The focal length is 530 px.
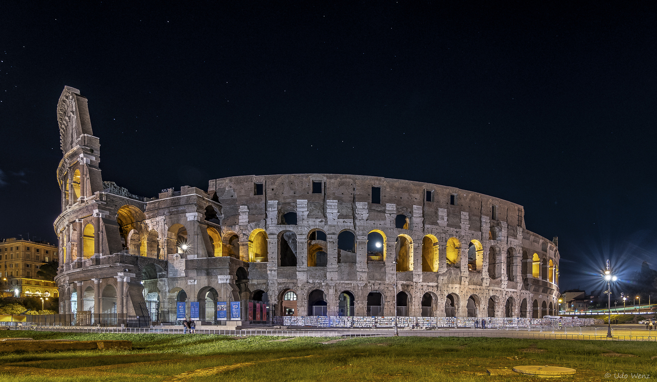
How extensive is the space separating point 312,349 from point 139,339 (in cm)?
1239

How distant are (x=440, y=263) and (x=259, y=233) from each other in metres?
17.6

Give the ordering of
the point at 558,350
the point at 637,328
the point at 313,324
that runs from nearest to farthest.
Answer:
the point at 558,350, the point at 313,324, the point at 637,328

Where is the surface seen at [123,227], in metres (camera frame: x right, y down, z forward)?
(-20.53, 3.63, 53.03)

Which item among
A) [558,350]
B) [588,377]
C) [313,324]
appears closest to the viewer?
[588,377]

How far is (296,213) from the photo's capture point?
4834 centimetres

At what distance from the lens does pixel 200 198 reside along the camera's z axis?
46938 millimetres

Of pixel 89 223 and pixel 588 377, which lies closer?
pixel 588 377

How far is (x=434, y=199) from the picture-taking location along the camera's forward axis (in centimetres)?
5206

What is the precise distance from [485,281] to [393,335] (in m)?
26.3

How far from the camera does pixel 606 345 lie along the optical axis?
22.7m

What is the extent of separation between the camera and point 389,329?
126 feet

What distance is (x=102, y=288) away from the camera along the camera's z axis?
43250 mm

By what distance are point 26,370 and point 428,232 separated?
39.8m

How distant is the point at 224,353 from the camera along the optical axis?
21.2 metres

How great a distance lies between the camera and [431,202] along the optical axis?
51750mm

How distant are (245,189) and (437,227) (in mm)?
18841

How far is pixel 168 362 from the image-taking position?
59.6ft

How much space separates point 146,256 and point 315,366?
36446 mm

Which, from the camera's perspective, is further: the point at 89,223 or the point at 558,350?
the point at 89,223

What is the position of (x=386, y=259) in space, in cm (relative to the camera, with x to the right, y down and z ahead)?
(532, 630, 4872)

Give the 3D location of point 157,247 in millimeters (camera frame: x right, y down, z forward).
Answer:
(-16156, 5285, 49906)
